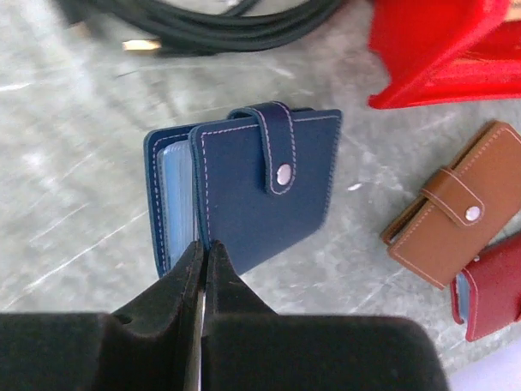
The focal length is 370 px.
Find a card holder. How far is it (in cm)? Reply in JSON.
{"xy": [263, 152], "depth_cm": 15.5}
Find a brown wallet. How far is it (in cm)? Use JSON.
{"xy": [477, 190], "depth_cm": 23.3}
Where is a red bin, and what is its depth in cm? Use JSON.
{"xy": [427, 36], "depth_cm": 14.7}
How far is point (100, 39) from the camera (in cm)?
16.5
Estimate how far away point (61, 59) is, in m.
0.165
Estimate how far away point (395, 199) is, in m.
0.246
